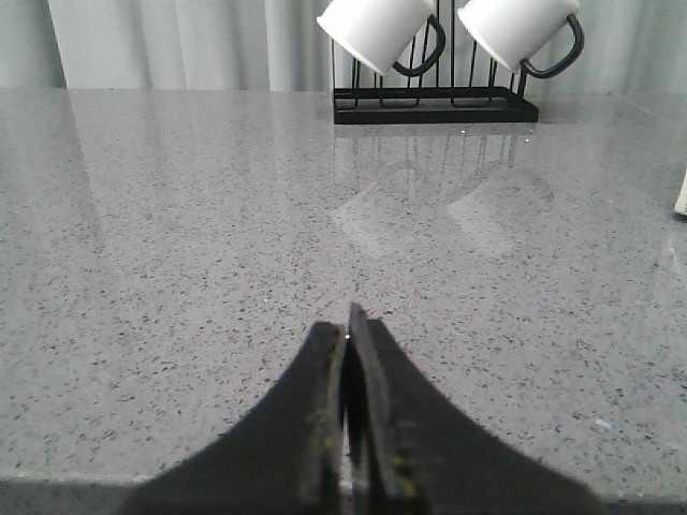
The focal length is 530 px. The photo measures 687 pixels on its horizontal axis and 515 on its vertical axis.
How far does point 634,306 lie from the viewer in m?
0.266

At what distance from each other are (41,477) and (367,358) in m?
0.146

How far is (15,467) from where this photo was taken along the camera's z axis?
7.08 inches

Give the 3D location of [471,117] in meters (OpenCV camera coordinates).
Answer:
(0.140, -0.130, 0.582)

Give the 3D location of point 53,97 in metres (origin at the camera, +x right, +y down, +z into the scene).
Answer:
(-0.381, -0.182, 0.701)

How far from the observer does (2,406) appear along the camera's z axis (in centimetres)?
20.5

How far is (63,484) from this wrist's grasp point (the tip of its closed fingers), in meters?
0.120

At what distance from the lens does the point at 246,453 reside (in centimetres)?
6.4

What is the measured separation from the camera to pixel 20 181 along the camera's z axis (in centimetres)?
42.4

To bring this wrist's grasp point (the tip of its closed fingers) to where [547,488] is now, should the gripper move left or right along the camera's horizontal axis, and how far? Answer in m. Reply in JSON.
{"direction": "right", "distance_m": 0.021}

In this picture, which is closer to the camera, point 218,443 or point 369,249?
point 218,443

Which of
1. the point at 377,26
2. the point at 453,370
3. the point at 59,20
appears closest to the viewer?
the point at 453,370

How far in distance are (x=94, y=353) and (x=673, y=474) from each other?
227mm

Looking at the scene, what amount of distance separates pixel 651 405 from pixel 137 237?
28.6 centimetres

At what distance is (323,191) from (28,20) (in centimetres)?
57.7

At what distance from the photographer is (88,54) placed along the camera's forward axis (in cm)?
73.0

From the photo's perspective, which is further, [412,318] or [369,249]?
[369,249]

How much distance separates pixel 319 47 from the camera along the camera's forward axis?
0.732 meters

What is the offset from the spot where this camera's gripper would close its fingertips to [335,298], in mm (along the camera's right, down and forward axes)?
(-4, -1, 156)

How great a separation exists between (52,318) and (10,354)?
1.07 inches

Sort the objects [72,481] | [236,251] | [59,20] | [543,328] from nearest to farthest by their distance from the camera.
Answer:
1. [72,481]
2. [543,328]
3. [236,251]
4. [59,20]

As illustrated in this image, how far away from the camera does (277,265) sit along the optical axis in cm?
30.3

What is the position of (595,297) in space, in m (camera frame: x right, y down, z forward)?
(0.128, 0.032, 0.273)

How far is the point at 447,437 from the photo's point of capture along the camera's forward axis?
0.068m

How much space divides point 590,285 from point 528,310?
4.7 centimetres

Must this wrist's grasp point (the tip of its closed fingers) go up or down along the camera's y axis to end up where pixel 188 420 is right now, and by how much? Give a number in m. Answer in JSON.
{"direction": "down", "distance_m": 0.036}

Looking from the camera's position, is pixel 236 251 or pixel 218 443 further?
pixel 236 251
